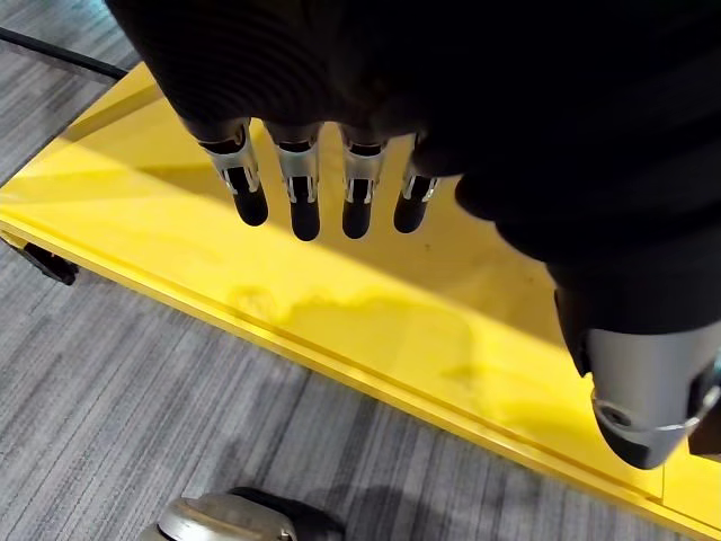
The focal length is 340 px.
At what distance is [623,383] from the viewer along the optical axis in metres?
0.085

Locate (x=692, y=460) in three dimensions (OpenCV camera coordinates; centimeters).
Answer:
(37.6, 20.9, 39.2)

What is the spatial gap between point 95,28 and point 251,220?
3.651 feet

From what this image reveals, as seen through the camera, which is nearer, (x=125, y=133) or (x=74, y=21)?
(x=125, y=133)

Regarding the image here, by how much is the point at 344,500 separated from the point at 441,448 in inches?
6.73

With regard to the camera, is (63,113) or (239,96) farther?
(63,113)

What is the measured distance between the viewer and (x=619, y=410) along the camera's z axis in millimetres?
96

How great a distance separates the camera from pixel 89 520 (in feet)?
1.481

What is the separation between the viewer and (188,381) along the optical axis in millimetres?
541

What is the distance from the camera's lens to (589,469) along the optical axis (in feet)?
1.225

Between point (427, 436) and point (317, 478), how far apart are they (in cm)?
18.5

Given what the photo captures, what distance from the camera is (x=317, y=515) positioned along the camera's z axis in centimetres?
49.2

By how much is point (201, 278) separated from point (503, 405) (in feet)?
1.232

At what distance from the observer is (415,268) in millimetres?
446

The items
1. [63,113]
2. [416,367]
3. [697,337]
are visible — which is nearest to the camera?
[697,337]

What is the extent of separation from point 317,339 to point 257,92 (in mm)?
335

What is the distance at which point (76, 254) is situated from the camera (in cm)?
39.3

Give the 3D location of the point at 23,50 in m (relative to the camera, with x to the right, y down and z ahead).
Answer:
(-0.841, -0.561, 0.810)

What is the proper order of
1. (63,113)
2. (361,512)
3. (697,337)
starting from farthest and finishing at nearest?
(63,113) > (361,512) > (697,337)

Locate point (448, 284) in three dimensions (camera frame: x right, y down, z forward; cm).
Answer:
(10.4, 0.5, 44.3)

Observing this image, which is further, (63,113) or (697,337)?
(63,113)

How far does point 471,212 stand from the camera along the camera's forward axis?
0.258 ft

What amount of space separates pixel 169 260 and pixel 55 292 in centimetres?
33.8
